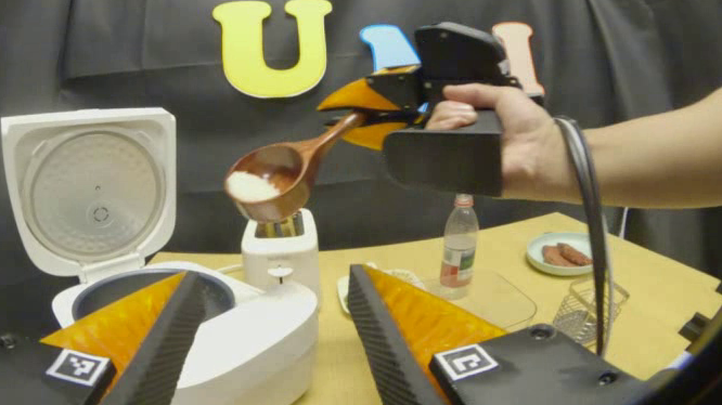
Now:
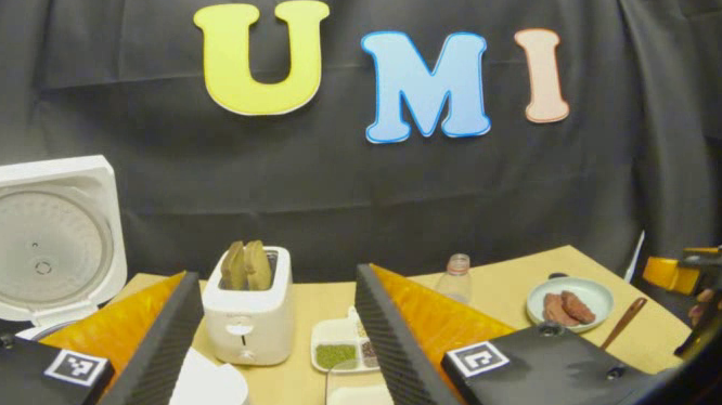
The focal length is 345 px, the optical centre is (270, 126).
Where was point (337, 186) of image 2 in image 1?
[344, 161]
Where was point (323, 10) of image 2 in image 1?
[326, 6]
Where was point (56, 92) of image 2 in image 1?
[80, 80]
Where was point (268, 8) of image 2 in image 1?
[278, 4]
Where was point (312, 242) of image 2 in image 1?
[323, 214]
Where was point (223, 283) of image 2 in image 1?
[259, 232]
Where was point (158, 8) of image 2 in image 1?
[178, 4]
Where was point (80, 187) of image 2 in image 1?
[146, 131]
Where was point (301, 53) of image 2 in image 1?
[309, 43]
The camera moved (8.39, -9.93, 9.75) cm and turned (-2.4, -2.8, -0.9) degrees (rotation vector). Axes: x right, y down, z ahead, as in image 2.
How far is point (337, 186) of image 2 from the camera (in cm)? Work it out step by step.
Same point in image 1: (344, 161)
Lens distortion: too large to triangulate
Depth ≈ 86.1 cm
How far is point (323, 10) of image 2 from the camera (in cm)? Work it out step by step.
Same point in image 1: (326, 6)
Lens distortion: too large to triangulate
Depth ≈ 84.4 cm
